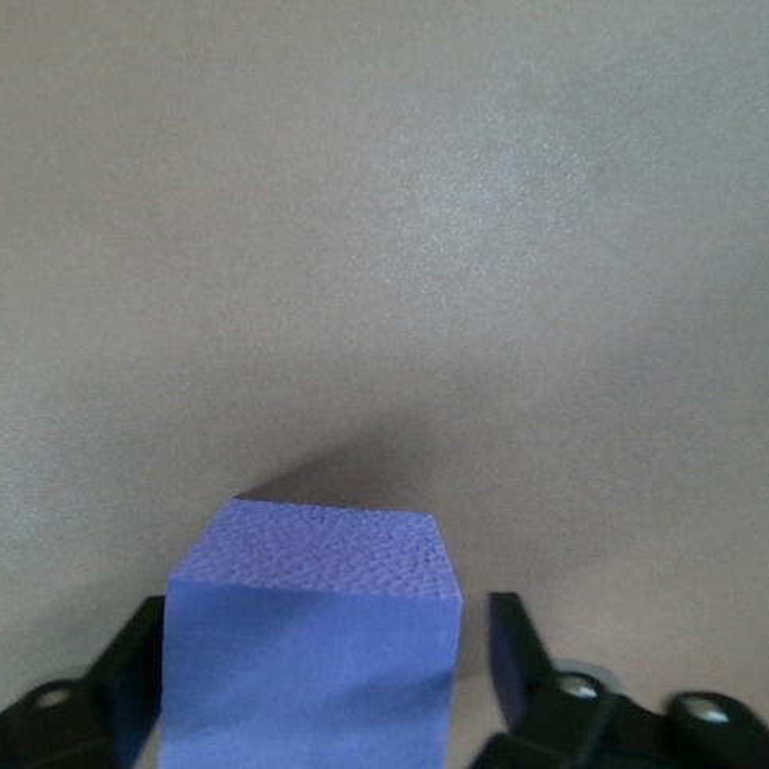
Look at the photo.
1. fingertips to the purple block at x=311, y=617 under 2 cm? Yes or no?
No.
